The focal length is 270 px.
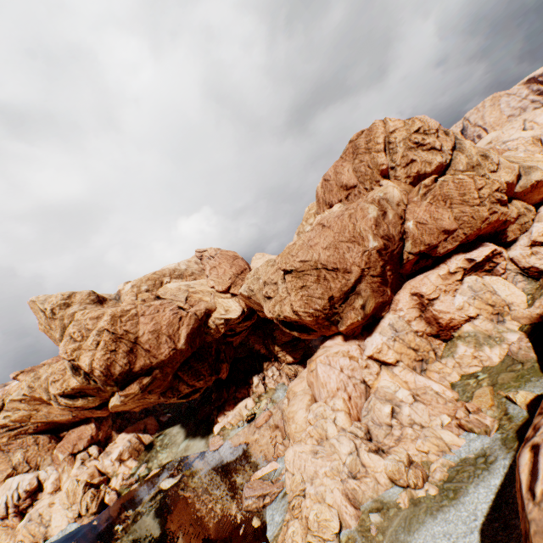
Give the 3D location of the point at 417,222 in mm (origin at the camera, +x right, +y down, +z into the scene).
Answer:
(20013, -6671, 37125)

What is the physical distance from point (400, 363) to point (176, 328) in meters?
37.3

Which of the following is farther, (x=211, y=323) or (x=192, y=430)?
(x=192, y=430)

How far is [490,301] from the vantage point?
34.6 metres

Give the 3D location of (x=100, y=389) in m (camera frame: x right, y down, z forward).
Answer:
(-38.94, 26.77, 61.84)

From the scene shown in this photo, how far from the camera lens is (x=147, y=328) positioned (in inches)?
1889

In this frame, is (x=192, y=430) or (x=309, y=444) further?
(x=192, y=430)

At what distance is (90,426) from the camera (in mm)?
70375

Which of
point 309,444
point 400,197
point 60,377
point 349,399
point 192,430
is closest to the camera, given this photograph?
point 309,444

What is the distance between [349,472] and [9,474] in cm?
8635

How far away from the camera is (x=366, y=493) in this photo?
23.3 meters

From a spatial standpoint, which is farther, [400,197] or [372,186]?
[372,186]

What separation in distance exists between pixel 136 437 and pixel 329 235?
71620 millimetres

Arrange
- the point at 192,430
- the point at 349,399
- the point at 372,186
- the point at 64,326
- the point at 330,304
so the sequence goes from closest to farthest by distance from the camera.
the point at 349,399, the point at 330,304, the point at 372,186, the point at 64,326, the point at 192,430

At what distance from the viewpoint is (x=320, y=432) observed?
28781 mm

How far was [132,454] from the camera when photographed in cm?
6619

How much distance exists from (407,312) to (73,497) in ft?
239

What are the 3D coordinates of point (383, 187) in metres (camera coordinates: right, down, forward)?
(16.41, -12.20, 39.62)

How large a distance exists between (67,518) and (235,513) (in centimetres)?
5016

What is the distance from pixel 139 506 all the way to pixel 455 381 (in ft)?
184

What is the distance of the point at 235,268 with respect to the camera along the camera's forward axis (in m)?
65.8

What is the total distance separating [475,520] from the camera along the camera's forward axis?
17359 mm

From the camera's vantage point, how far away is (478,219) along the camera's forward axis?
34750 mm
